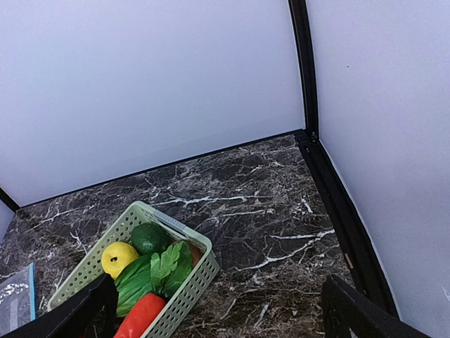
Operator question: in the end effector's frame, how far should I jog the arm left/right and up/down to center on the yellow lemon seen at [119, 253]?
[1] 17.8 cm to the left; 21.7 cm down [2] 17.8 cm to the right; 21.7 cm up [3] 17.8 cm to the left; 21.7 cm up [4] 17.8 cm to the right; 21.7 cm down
1

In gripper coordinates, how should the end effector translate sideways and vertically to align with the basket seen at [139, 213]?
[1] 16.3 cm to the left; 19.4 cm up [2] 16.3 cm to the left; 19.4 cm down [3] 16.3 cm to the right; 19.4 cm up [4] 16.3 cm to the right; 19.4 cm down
2

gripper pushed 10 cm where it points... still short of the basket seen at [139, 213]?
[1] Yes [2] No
1

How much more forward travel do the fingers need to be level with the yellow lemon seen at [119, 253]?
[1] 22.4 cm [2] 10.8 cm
1

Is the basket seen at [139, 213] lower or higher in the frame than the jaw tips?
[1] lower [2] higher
2

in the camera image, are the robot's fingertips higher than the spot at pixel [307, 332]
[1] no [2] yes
2

